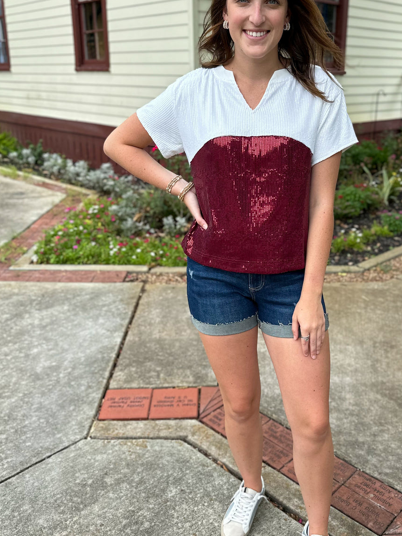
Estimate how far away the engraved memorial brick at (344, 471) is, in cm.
236.1
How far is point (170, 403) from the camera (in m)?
2.80
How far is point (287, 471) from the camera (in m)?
2.36
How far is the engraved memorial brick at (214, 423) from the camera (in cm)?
267.4
